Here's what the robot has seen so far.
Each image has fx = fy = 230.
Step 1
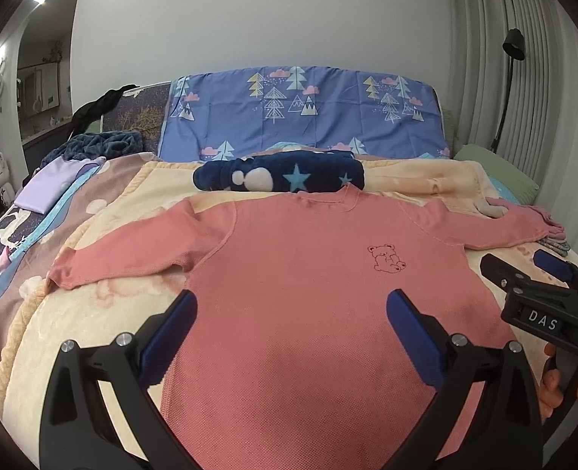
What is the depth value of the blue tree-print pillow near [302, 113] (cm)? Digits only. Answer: 98.5
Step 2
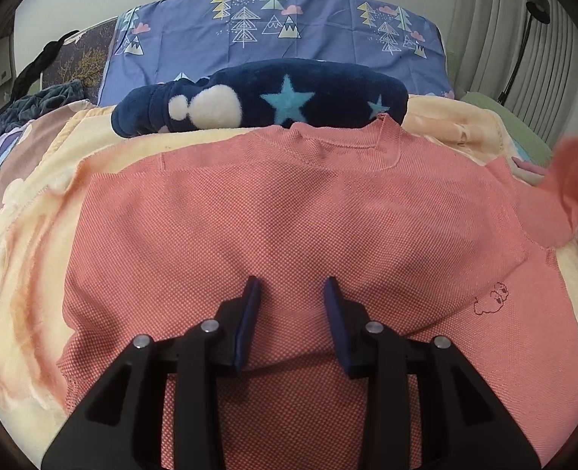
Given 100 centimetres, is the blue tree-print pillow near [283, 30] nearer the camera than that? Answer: Yes
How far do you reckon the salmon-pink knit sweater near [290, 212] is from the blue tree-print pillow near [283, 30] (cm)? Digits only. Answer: 86.8
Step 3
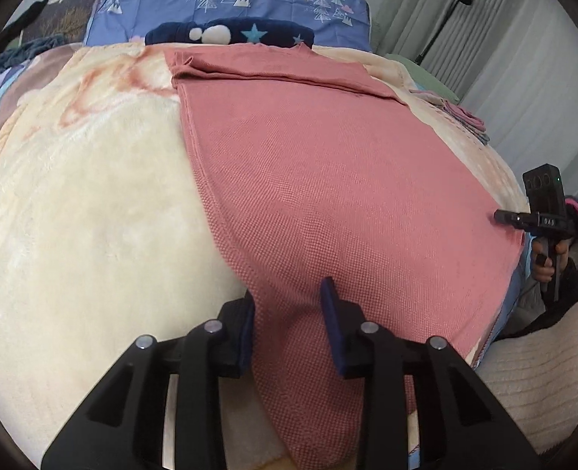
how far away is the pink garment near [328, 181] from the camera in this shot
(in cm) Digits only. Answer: 16.4
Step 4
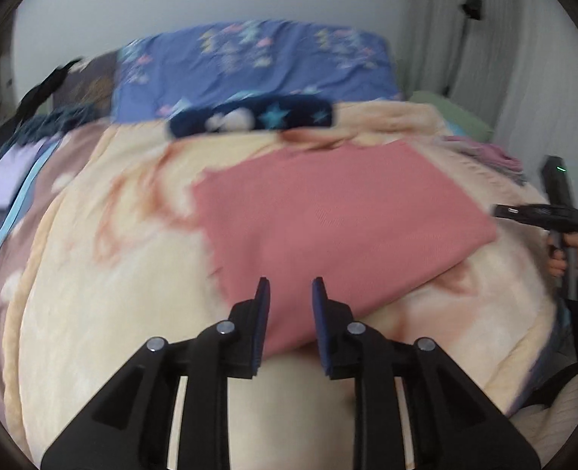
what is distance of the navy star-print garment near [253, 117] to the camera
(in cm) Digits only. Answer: 43.0
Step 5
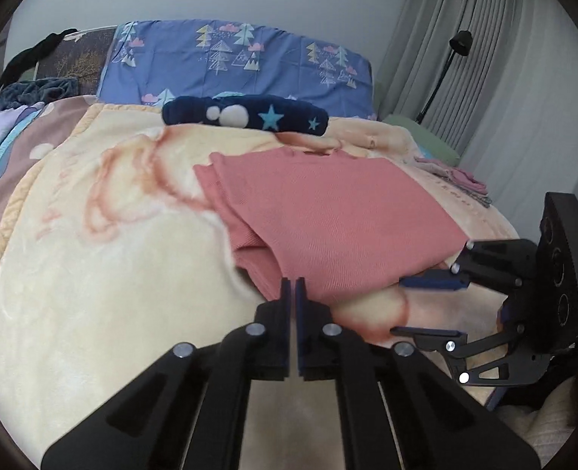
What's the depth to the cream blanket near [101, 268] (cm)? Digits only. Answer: 14.6
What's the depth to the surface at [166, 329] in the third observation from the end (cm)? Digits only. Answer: 8.7
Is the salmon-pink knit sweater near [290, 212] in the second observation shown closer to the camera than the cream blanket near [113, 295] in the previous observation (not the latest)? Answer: Yes
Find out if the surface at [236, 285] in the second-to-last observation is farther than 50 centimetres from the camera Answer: No
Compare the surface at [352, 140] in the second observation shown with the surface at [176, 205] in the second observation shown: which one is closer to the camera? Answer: surface at [176, 205] in the second observation shown
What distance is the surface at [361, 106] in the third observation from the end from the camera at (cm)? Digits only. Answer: 27.8
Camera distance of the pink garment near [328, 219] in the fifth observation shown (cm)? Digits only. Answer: 25.5
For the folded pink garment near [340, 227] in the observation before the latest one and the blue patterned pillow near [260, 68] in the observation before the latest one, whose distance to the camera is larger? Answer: blue patterned pillow
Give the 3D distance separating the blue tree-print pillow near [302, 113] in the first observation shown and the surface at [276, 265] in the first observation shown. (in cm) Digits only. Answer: 92.6
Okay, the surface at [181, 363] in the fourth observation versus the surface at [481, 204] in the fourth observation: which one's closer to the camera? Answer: surface at [181, 363] in the fourth observation
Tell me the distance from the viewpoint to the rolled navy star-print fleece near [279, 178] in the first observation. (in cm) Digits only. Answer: 45.1
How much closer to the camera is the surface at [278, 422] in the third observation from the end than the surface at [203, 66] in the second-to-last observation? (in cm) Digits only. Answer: 72.1
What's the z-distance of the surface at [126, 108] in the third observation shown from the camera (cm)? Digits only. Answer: 15.5
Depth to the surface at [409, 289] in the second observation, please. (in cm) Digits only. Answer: 11.1
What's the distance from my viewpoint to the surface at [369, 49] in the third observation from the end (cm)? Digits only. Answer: 97.5
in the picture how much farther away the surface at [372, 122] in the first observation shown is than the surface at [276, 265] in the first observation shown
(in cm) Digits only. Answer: 71.9
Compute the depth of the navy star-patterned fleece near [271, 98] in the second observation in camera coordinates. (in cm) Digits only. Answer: 20.4
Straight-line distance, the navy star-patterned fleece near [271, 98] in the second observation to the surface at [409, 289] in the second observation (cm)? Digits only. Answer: 20.8
